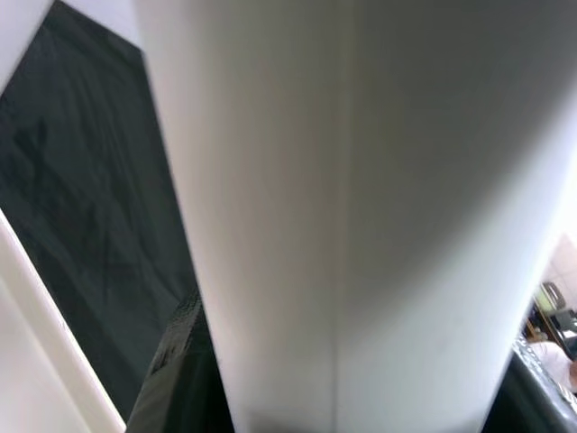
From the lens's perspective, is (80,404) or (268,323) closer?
(268,323)

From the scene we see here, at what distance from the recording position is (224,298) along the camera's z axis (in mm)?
62

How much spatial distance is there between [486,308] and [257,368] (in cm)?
3.8

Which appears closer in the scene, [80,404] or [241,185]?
[241,185]

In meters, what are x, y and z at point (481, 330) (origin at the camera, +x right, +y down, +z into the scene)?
(0.030, 0.019, 0.059)

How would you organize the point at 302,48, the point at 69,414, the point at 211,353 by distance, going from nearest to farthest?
the point at 302,48 < the point at 211,353 < the point at 69,414

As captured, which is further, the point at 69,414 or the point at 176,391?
the point at 69,414

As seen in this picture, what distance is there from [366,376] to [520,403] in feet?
0.095

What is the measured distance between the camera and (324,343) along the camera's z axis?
56 millimetres

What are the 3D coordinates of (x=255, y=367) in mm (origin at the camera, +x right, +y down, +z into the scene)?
(-6, 26, 63)

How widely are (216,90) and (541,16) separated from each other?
4.0 cm

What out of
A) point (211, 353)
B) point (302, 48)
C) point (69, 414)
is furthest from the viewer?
point (69, 414)

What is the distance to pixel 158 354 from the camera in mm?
72

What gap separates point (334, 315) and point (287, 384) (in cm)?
1.7

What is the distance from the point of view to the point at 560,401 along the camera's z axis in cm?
6.1

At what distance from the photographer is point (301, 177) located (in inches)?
1.88

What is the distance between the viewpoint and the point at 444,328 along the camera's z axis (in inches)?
2.18

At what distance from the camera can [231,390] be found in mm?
67

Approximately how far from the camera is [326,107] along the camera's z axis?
4.4cm

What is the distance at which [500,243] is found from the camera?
0.052 meters

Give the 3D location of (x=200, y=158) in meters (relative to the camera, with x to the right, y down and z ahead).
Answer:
(-0.014, -0.008, 0.056)

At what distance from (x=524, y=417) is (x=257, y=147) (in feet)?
0.204

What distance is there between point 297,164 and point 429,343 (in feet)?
0.112
